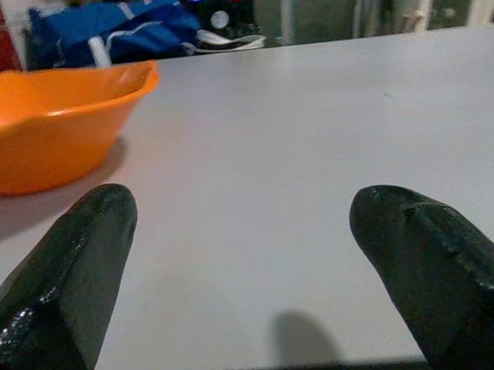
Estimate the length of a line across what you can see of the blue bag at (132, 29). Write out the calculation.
Real size ≈ 38.4 cm
Opposite edges: (32, 40), (198, 22)
Size in the image = √((198 - 32)² + (40 - 22)²) = 167 px
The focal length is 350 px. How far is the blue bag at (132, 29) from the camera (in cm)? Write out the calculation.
Distance from the camera = focal length · real size / size in the image = 350 · 38.4 / 167 = 80.5 cm
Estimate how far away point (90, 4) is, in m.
0.74
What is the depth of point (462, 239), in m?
0.07
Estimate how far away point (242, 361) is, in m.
0.11
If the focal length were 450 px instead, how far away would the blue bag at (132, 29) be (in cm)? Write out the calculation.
Distance from the camera = focal length · real size / size in the image = 450 · 38.4 / 167 = 103.5 cm
